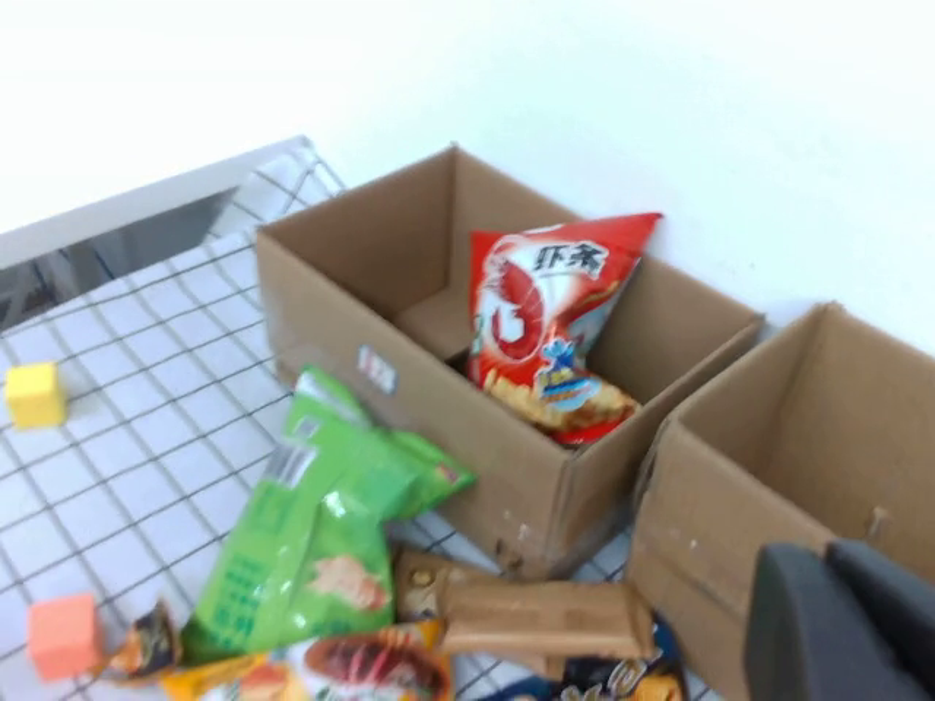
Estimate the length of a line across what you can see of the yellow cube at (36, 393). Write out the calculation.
Real span ~ 5.0 cm
Edges: (36, 362), (36, 428)
Span in pixels = 428 - 362 = 66 px
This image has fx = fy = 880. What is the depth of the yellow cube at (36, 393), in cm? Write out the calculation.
Depth = focal length * real span / span in pixels = 880 * 5.0 / 66 = 66.7 cm
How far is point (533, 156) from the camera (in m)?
0.71
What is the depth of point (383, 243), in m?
0.76
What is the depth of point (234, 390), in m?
0.72
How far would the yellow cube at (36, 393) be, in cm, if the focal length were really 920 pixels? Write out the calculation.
Depth = focal length * real span / span in pixels = 920 * 5.0 / 66 = 69.7 cm
